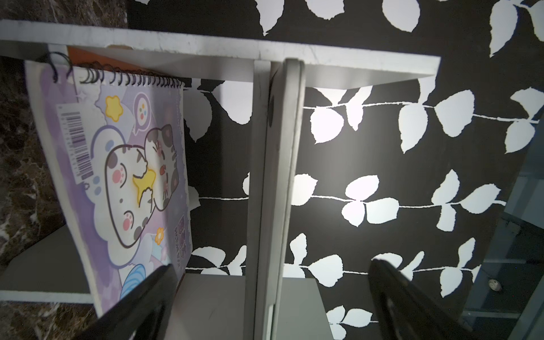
how far left or right do the fingers have to go to be in line with the pastel cat notebook at (108, 117)
Tell me briefly.
Probably 120 mm left.
How far forward, along the gripper's axis, is the pastel cat notebook at (108, 117) from the tips of the jaws? Tell me briefly.
Roughly 82 mm.
Please report the up or down distance, in the wrist camera image, between the gripper's pointing line and the pastel cat notebook at (108, 117). Tell me briefly.
53 mm up in the tool frame.
